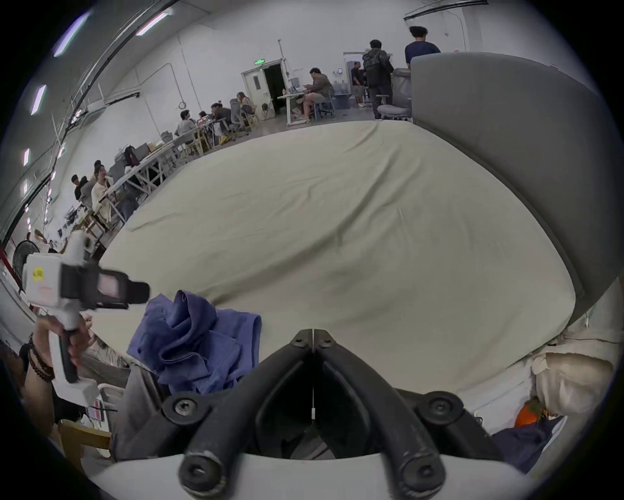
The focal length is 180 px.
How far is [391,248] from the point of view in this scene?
1.062ft

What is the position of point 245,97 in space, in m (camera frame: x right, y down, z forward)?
(-1.896, -4.325, 3.858)

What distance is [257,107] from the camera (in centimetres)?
508.7

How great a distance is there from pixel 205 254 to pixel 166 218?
42.1cm

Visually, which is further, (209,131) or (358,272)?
(209,131)

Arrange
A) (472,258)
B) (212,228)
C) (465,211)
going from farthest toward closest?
(212,228)
(465,211)
(472,258)

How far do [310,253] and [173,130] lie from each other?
8997mm

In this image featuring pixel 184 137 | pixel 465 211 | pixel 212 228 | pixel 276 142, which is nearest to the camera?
pixel 465 211

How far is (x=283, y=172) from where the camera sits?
2.032ft

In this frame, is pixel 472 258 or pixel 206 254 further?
pixel 206 254

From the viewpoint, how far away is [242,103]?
12.132 ft

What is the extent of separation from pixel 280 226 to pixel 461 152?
865 millimetres

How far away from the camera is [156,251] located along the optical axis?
1.545 feet

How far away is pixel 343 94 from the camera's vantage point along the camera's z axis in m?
4.25

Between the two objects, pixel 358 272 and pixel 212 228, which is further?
pixel 212 228

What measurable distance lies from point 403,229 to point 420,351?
0.24 meters

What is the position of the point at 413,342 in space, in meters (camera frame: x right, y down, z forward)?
(0.140, 0.128, 0.211)

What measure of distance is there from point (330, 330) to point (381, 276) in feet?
0.40

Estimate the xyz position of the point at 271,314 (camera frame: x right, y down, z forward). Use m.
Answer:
(-0.065, 0.104, 0.280)

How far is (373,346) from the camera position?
0.22 meters

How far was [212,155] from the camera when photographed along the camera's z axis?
1172mm

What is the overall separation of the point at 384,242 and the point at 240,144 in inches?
52.79

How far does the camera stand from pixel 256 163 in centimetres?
76.2
